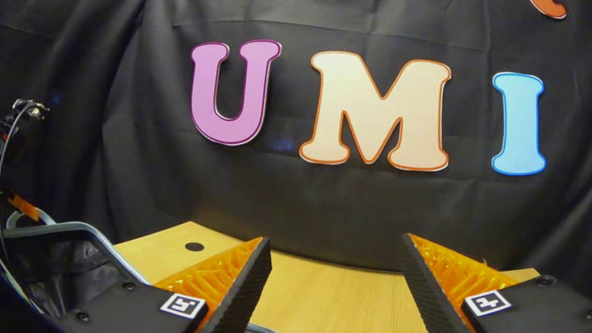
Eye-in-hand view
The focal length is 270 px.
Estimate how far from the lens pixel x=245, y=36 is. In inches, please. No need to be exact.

26 inches

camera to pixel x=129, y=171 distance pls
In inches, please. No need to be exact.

33 inches

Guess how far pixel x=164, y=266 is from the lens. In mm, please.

569 millimeters

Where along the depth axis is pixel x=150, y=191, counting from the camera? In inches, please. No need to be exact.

34 inches

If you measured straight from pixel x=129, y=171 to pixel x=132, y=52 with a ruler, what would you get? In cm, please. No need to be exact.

49 centimeters

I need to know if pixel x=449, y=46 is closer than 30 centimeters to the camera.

no

